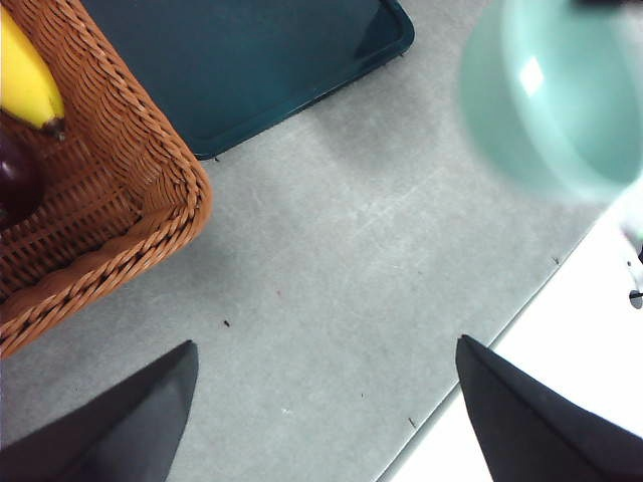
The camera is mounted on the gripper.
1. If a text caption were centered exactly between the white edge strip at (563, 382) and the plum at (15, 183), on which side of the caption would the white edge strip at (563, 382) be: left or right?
Right
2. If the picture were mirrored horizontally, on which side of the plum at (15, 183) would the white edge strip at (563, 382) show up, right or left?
Left
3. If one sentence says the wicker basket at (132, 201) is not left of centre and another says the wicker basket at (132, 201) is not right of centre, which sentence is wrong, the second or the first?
The first
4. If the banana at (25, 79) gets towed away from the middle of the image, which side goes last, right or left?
Right
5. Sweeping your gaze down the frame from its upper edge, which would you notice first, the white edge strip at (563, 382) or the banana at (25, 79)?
The banana
